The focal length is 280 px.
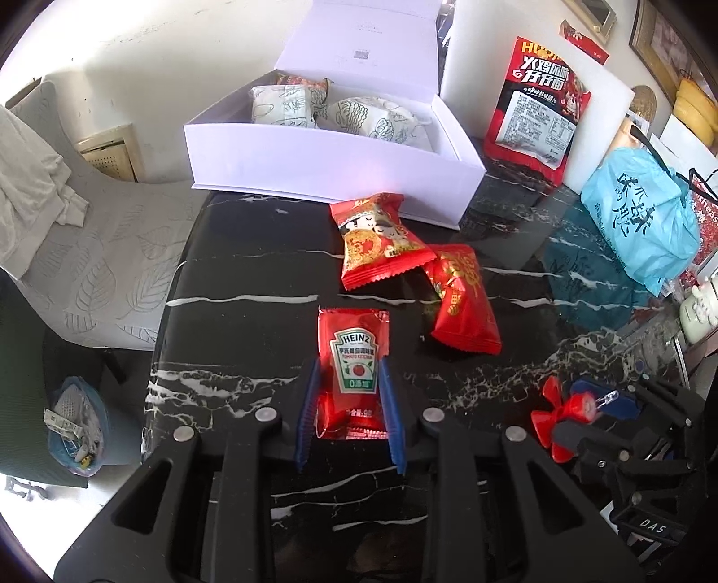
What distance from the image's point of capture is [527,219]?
0.807ft

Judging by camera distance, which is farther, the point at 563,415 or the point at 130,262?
the point at 130,262

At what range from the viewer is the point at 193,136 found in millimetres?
154

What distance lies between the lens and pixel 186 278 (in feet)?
0.487

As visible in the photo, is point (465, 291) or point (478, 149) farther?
point (478, 149)

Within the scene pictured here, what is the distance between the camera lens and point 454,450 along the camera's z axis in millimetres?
61

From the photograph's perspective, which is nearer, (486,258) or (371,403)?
(371,403)

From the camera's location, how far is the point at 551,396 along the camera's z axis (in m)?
0.124

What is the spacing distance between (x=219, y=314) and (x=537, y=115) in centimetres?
44.4

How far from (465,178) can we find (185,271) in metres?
0.197

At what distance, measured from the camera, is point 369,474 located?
4.12 inches

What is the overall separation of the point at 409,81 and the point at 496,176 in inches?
6.68

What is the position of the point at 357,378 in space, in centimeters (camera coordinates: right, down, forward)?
(0.3, 4.1, 11.9)

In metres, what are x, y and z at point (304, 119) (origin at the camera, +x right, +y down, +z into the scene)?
(-0.039, -0.145, 0.204)

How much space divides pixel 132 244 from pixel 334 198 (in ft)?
1.855

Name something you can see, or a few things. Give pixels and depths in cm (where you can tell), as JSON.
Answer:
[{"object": "bin", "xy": [76, 431]}, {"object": "big red noodle bag", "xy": [539, 108], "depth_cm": 25.7}, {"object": "cloth", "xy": [36, 171]}, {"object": "red Heinz ketchup packet", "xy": [353, 359], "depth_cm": 12.6}, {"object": "open white box", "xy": [323, 157], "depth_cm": 17.0}, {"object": "black marble table", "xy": [251, 278], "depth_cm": 15.5}]

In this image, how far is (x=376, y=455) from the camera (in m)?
0.110

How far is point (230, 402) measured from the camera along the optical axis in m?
0.114
